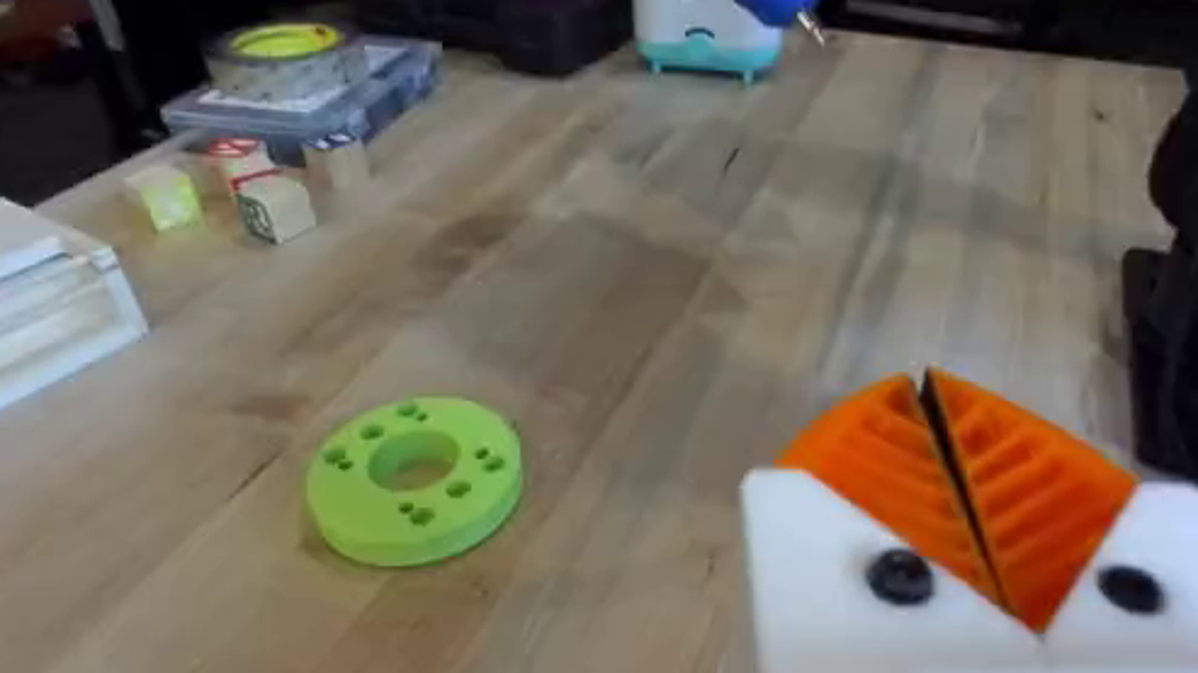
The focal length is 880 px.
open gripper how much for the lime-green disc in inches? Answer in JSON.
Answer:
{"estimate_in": 3.4}
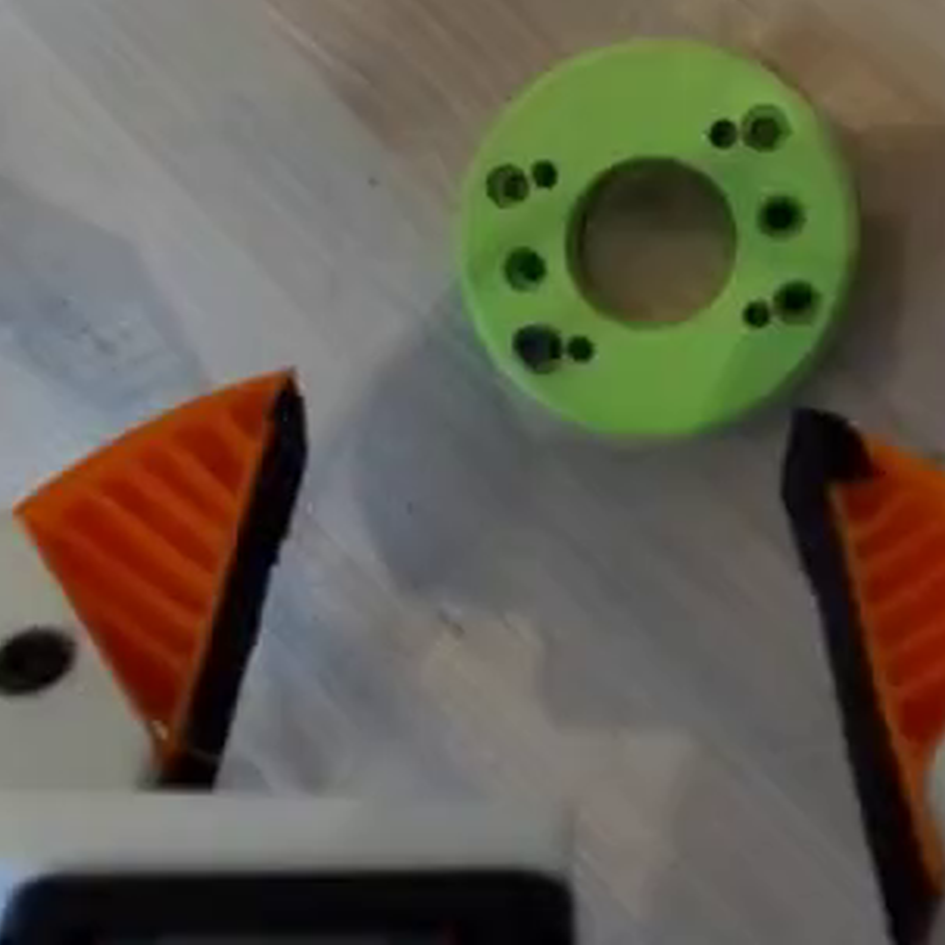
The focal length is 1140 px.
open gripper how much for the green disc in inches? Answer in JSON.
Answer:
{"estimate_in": 3.4}
